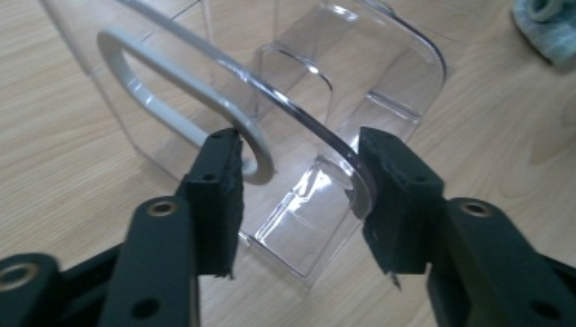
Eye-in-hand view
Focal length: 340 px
3D distance between the pale blue cloth at x=564, y=14 and the spot at x=23, y=88 (centimeters):
46.5
3D distance between the spot at x=17, y=97 and the spot at x=90, y=290 (centimeters):
26.2
3D distance between the spot at x=545, y=230 and the spot at x=208, y=316 (centimeters):
22.8
3D distance between the spot at x=468, y=221 and the spot at x=301, y=145 (centimeters):
18.0
depth at the pale blue cloth at x=564, y=14 (centimeters):
30.4
closest between the spot at x=23, y=88 and the spot at x=90, y=290:
spot at x=90, y=290
camera depth of the spot at x=301, y=145 (centimeters):
24.7
